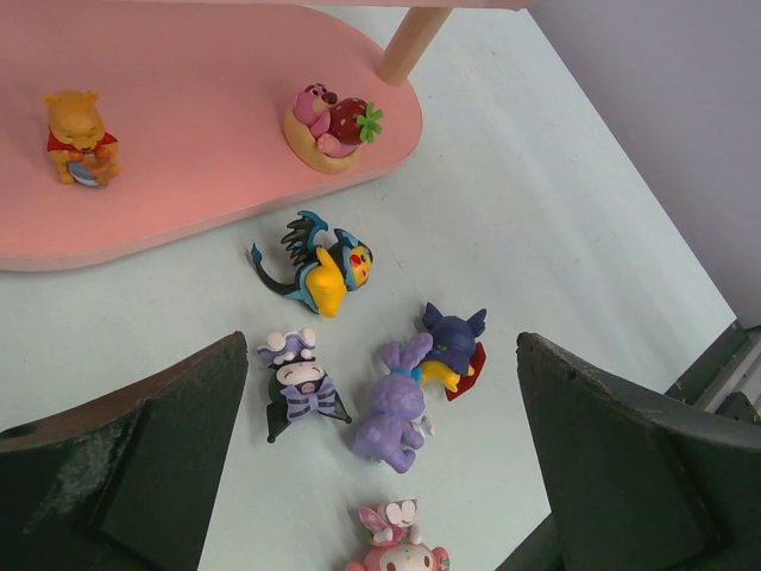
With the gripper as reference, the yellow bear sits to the left.
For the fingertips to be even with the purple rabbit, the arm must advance 1.0 in.
